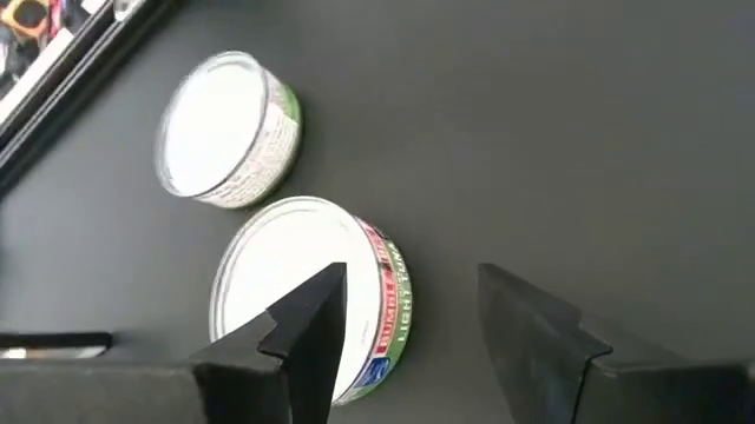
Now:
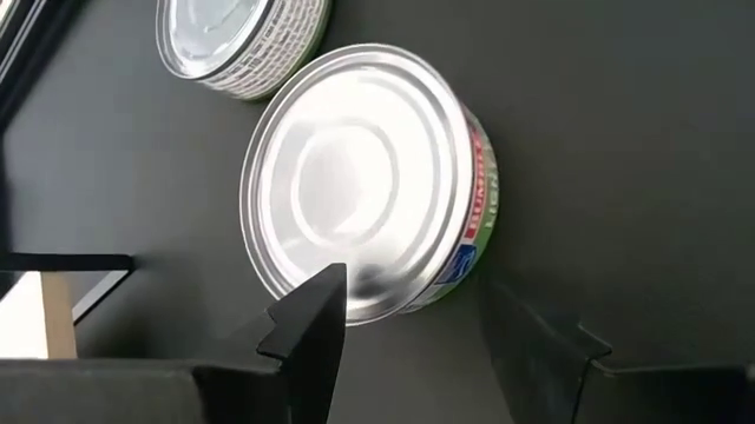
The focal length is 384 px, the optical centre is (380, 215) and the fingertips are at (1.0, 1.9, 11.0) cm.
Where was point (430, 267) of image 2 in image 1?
[351, 370]
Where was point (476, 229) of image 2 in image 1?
[387, 345]
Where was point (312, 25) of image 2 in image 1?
[283, 158]
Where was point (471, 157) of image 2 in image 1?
[379, 285]
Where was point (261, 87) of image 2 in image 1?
[239, 202]
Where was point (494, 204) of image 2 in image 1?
[406, 323]
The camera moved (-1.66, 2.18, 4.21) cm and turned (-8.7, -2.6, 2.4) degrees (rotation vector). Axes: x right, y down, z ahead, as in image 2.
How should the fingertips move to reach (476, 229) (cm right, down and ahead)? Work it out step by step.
In image 1: (387, 345)
Lens distortion: small
Corrected for the turn = (387, 345) rotated by (8.7, 2.6, -2.4) degrees = (408, 282)
Shift in x = 408 - 476 = -68 px
Pixels from centre = 408 - 380 = 28 px
Depth = (focal length * move right - pixels from centre * move ahead) / shift = (384 * (-1.66) - 28 * 4.21) / (-68) = (-637.44 - 117.88) / (-68) = -755.32 / (-68) = 11.1 cm
Right of the camera = (x - centre x) * depth / focal length = (476 - 380) * 11.1 / 384 = 2.8 cm
Down from the camera = (y - centre y) * depth / focal length = (229 - 215) * 11.1 / 384 = 0.4 cm
From the fingertips = (right, down, depth) - fingertips = (2.8, 0.4, 11.1) - (1.0, 1.9, 11.0) = (1.8, -1.5, 0.1) cm
Would the fingertips close on that exact spot? maybe
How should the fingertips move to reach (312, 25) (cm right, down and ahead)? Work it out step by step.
In image 1: (283, 158)
Lens distortion: small
Corrected for the turn = (283, 158) rotated by (8.7, 2.6, -2.4) degrees = (295, 101)
Shift in y = 101 - 25 = 76 px
Pixels from centre = 101 - 215 = -114 px
Depth = (focal length * move down - pixels from centre * move ahead) / shift = (384 * 2.18 - (-114) * 4.21) / 76 = (837.12 - (-479.94)) / 76 = 1317.06 / 76 = 17.3 cm
Right of the camera = (x - centre x) * depth / focal length = (312 - 380) * 17.3 / 384 = -3.1 cm
Down from the camera = (y - centre y) * depth / focal length = (25 - 215) * 17.3 / 384 = -8.6 cm
From the fingertips = (right, down, depth) - fingertips = (-3.1, -8.6, 17.3) - (1.0, 1.9, 11.0) = (-4.1, -10.5, 6.3) cm
Would the fingertips close on that exact spot? no
